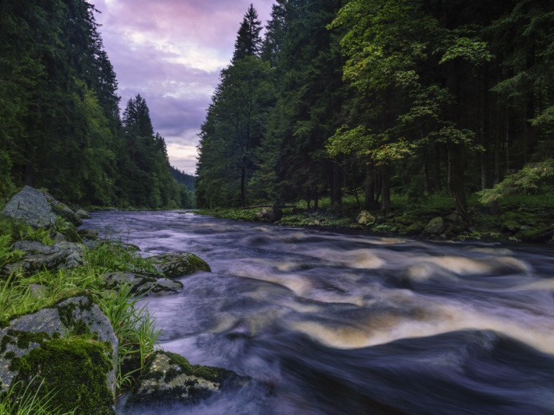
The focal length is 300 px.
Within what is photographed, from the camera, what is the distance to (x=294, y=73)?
20.3 m

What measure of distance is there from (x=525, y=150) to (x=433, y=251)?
6.68 m

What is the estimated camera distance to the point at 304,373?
10.4 ft

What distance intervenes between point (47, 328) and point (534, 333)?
19.0ft

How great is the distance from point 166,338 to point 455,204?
12714mm

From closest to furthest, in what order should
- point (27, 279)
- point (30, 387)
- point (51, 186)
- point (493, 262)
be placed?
1. point (30, 387)
2. point (27, 279)
3. point (493, 262)
4. point (51, 186)

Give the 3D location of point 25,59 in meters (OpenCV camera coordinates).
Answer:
(-9.82, -5.77, 11.50)

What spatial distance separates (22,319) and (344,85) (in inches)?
733

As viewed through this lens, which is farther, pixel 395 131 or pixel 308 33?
pixel 308 33

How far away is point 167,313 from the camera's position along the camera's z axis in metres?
4.49

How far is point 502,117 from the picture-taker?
18.1 meters

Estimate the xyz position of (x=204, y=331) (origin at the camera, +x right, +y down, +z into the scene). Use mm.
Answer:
(-984, 1679, 4053)

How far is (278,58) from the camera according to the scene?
33.1 m

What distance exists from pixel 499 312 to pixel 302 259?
16.3 ft

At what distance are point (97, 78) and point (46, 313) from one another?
44931 mm

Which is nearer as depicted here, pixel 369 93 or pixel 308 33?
pixel 369 93

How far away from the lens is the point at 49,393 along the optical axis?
1.78 metres

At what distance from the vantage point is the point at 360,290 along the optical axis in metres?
6.20

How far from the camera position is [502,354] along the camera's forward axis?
377cm

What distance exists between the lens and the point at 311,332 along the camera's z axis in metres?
4.30

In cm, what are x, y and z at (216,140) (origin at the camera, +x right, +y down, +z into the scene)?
(-660, -726, 3242)

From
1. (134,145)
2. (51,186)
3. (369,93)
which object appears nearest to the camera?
(369,93)
